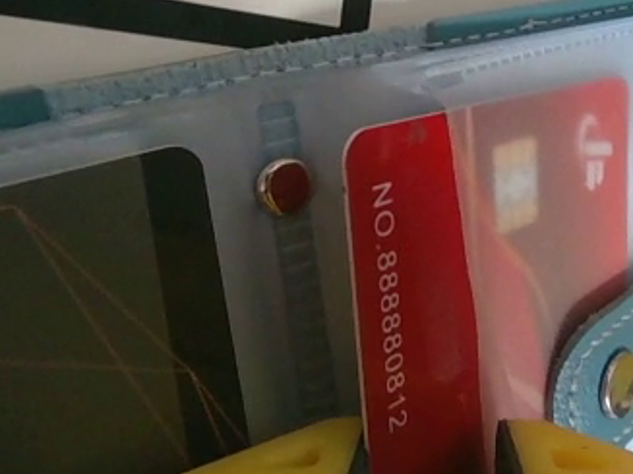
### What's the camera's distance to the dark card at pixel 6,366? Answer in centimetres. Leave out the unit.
7.4

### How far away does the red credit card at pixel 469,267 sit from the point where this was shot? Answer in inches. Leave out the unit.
3.5

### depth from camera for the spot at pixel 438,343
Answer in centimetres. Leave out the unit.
8.4

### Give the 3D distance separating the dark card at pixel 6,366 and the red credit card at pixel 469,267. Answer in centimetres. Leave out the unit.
4.8

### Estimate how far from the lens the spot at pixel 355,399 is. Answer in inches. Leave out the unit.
3.6

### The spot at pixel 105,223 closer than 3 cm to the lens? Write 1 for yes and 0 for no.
0

